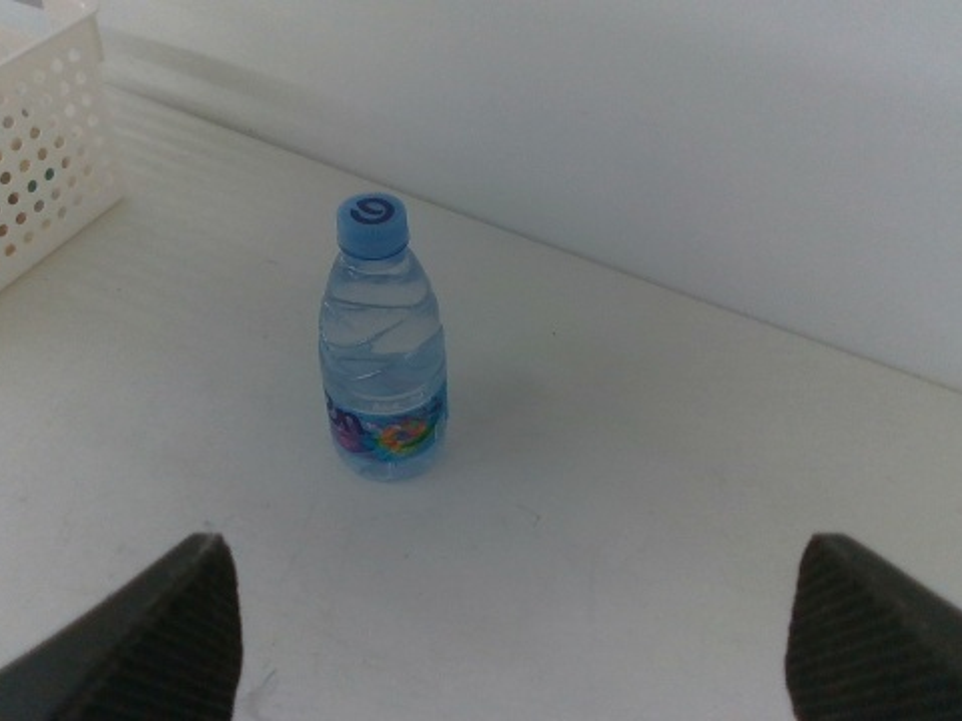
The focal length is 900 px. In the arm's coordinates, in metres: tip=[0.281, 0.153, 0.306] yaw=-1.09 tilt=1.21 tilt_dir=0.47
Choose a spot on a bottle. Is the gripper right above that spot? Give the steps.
Bottle: at (379, 311)
Going straight down, the gripper lands: below the picture
Error right in the picture ≈ -0.044 m
Error up in the picture ≈ 0.268 m
Picture right, in the arm's axes = (cos(yaw), sin(yaw)) = (cos(-1.09), sin(-1.09)) = (0.462, -0.887)
Picture up, in the arm's axes = (-sin(yaw), cos(yaw)) = (0.887, 0.462)
Move = error right * picture right + error up * picture up = -0.044 * (0.462, -0.887) + 0.268 * (0.887, 0.462) = (0.217, 0.163) m
New position = tip + move = (0.281, 0.153) + (0.217, 0.163) = (0.498, 0.316) m
Length of the move = sqrt(0.217^2 + 0.163^2) = 0.271 m
Lined up (within 0.02 m)? 0.271 >= 0.02, so no
